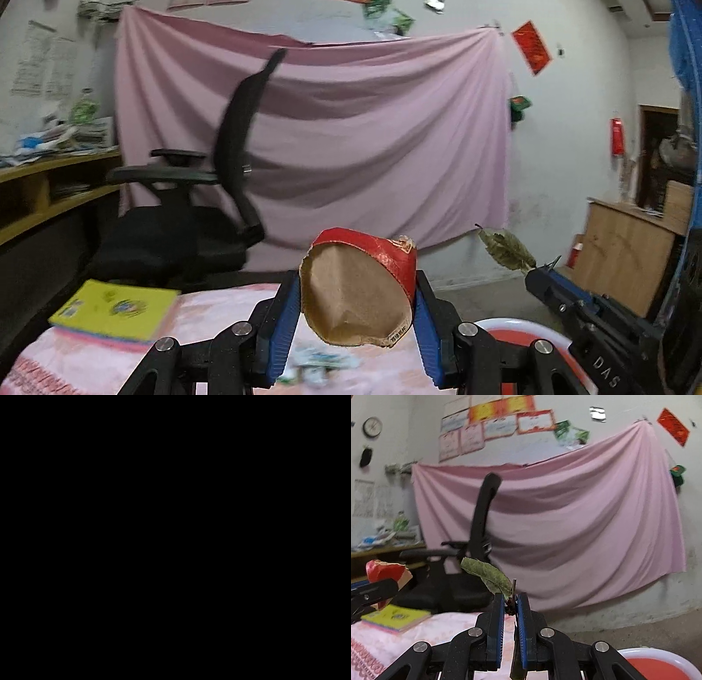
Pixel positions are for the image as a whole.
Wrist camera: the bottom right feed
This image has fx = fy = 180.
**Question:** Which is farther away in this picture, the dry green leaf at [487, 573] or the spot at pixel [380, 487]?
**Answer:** The spot at pixel [380, 487].

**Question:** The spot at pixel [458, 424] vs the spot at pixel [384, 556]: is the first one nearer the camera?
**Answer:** No.

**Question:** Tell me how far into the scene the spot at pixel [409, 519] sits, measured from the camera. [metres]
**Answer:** Approximately 1.224 meters.

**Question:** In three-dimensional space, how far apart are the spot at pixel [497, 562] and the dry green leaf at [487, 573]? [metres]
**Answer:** Approximately 0.991 meters.

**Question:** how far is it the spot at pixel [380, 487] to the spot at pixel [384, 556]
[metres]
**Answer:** Approximately 0.656 meters.

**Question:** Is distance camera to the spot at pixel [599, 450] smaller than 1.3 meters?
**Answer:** Yes.

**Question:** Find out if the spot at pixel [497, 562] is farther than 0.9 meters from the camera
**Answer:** Yes.

